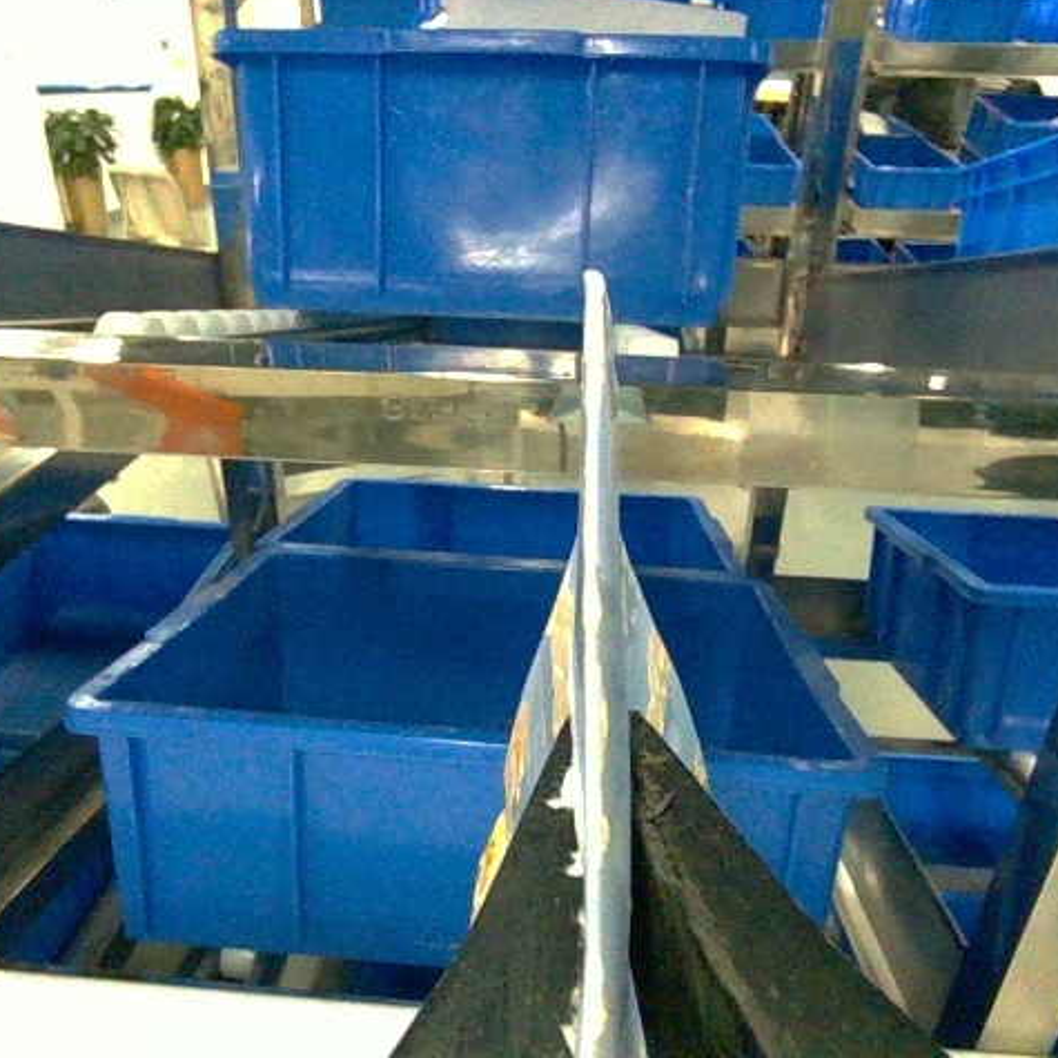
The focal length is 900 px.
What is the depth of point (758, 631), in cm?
75.4
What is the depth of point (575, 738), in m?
0.087
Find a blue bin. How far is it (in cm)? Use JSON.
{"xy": [437, 172], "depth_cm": 58.6}
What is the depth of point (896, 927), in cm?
62.0
